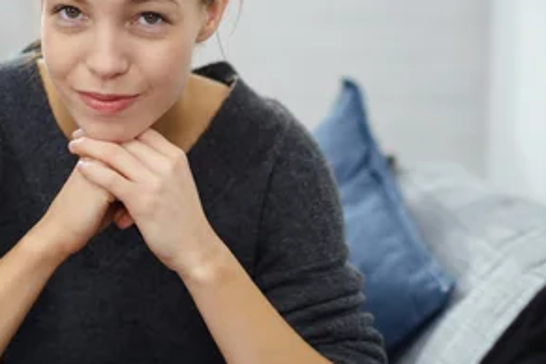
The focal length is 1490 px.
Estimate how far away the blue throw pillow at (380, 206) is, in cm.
213.7
